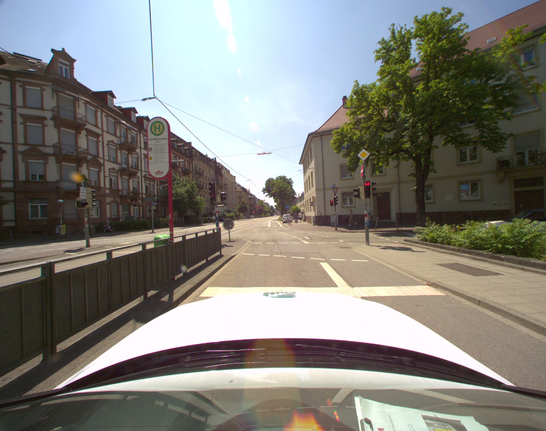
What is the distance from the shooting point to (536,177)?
14639 millimetres

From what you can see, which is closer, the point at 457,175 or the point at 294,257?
the point at 294,257

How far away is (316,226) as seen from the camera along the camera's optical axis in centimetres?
2243

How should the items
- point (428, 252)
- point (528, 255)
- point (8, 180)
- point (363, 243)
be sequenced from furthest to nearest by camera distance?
point (8, 180)
point (363, 243)
point (428, 252)
point (528, 255)

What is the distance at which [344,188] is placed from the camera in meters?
22.1

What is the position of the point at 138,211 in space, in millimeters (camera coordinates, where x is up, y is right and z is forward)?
(483, -21364, 31654)

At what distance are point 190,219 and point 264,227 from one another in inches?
769

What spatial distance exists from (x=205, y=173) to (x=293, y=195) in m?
27.2

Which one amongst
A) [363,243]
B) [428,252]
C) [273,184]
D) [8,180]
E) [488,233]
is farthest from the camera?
[273,184]

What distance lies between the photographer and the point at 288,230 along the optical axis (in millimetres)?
19727

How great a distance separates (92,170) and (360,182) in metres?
30.7

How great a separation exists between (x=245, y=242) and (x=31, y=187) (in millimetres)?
24603

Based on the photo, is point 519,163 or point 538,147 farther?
point 519,163

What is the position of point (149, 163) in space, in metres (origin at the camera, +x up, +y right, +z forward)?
(1.13, -2.87, 4.61)

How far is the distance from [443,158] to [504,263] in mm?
16531

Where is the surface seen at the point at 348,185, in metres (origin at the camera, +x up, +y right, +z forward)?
(3.10, 7.70, 21.95)

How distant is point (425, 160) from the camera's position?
15298 mm

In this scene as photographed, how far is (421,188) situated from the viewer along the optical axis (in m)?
15.7

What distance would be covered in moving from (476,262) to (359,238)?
247 inches

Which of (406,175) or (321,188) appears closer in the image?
(406,175)

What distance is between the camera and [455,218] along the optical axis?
17384mm

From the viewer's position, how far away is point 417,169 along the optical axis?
15.7 m

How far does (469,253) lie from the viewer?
6281 mm
